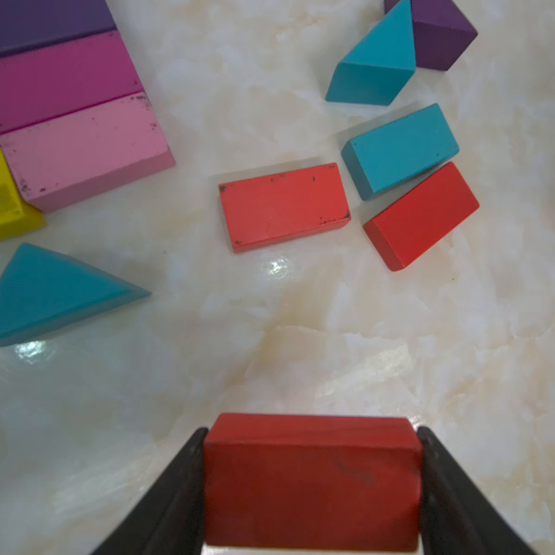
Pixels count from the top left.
If I'm looking through this camera, how far away is the dark red brick at [311, 481]? Use millimeters. Reply in plain English.
Answer:
I'd estimate 79 mm.
From this photo, how wide is the teal brick at [400, 148]? Use millimeters. Reply in plain English.
Answer:
Just about 30 mm.
Give me the width of the orange-red brick at [283, 206], please. Use millimeters. Reply in plain English.
Answer:
Around 30 mm across.
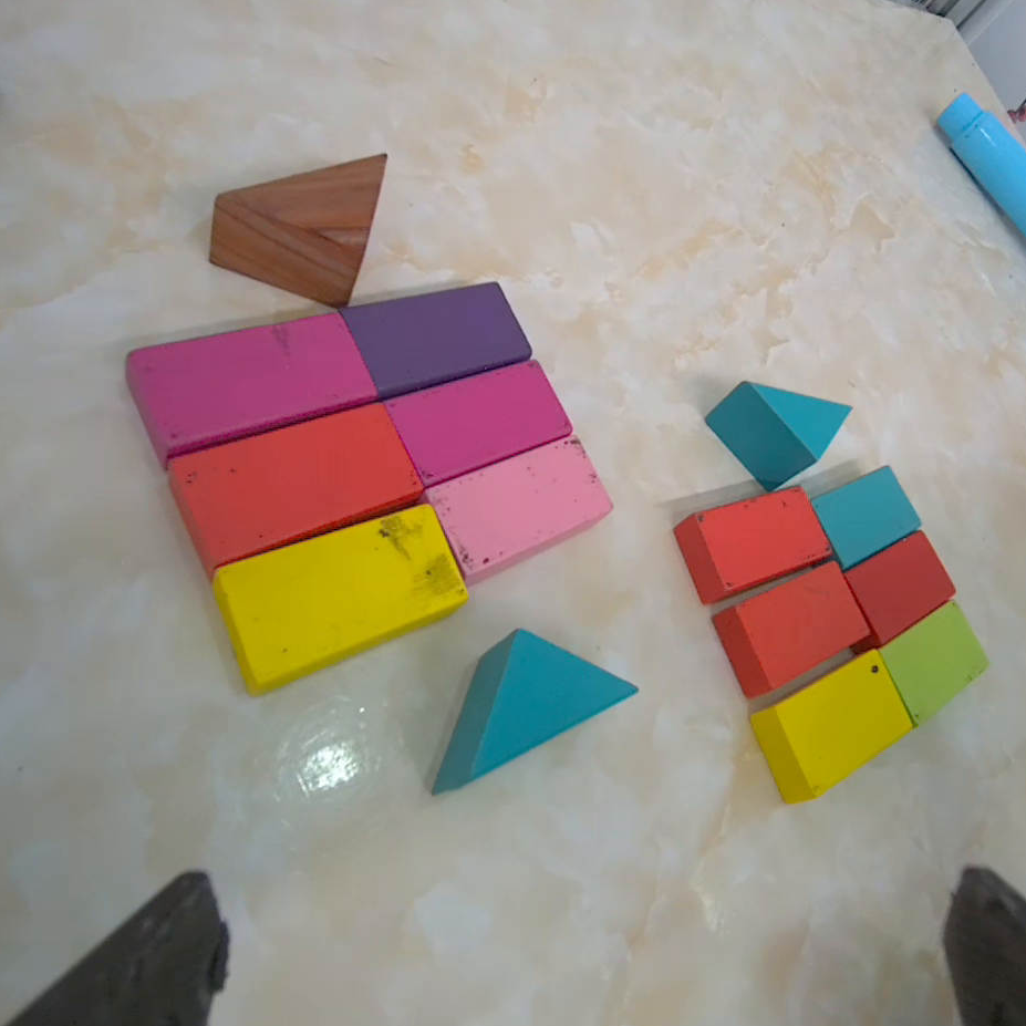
If I'm looking through this camera, how far away is the brown wood-grained triangle at [303, 231]? Use millimeters. Reply in plain English.
Answer:
I'd estimate 220 mm.
From this photo, how wide is the long yellow brick? Use millimeters. Reply in plain English.
Answer:
Just about 31 mm.
